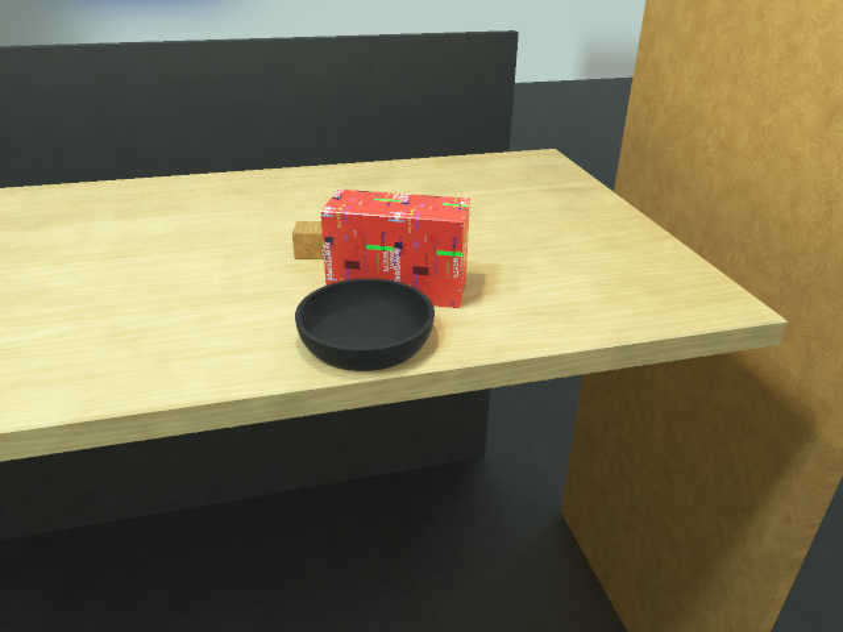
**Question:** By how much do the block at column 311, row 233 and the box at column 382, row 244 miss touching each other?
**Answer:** 32 mm.

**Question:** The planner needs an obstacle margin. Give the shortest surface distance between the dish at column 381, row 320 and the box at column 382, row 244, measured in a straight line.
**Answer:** 4 mm.

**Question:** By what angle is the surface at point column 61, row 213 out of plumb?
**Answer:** 90°.

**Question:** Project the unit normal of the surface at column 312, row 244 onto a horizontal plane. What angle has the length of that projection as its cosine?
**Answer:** 0°.

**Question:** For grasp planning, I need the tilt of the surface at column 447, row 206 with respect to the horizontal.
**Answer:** 0°.

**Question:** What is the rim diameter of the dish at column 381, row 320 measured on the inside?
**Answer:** 114 mm.

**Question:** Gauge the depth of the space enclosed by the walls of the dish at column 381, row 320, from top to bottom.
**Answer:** 24 mm.

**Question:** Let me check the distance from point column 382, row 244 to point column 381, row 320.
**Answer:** 72 mm.

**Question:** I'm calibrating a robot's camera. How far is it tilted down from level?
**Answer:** 31°.

